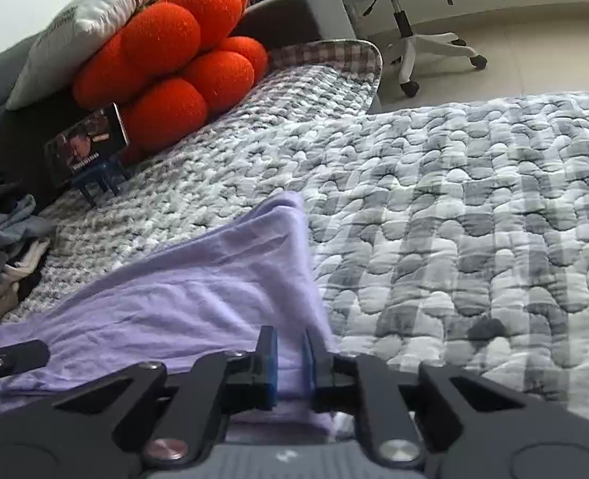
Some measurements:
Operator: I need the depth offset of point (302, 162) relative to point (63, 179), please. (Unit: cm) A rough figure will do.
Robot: -24 cm
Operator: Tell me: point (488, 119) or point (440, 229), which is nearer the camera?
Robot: point (440, 229)
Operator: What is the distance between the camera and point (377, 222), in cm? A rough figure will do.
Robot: 23 cm
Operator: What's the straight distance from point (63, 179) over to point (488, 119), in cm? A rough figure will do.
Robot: 61 cm
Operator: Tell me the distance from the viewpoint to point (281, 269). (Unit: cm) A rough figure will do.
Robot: 22 cm
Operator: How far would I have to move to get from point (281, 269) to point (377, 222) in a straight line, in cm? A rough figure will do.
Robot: 7 cm
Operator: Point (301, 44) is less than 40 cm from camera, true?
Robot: no
